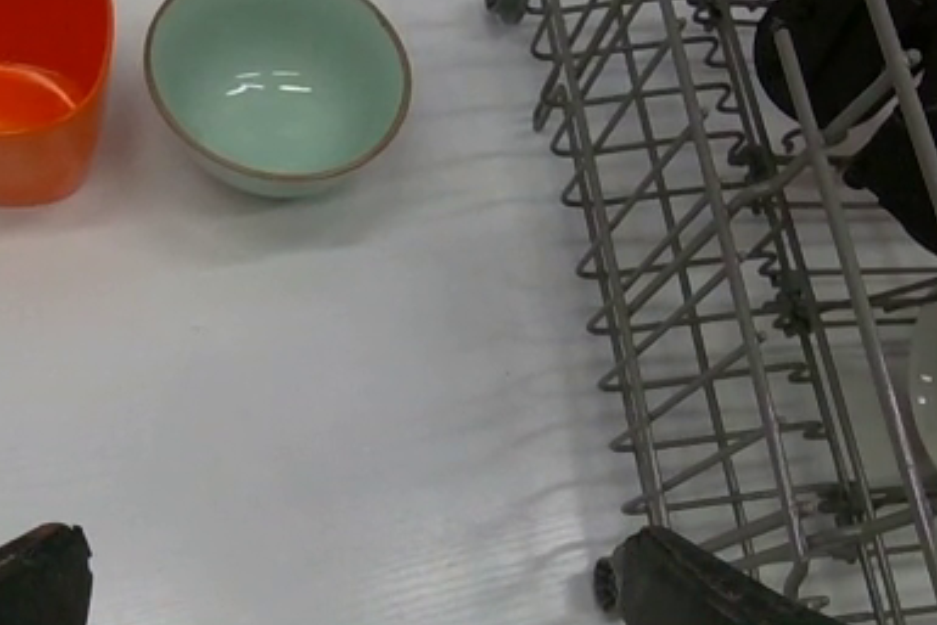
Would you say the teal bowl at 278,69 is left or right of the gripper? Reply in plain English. Easy: left.
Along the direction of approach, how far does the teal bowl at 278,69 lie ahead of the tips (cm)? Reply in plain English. Approximately 34.9 cm.
